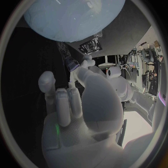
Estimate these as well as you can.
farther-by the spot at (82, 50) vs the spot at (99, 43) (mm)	112
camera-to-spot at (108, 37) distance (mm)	261
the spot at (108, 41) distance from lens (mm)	295
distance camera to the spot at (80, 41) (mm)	326
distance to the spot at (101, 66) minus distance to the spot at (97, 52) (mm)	1060
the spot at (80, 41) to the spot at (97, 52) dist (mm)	278
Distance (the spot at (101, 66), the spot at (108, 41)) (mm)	1371
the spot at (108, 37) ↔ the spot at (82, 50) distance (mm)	273
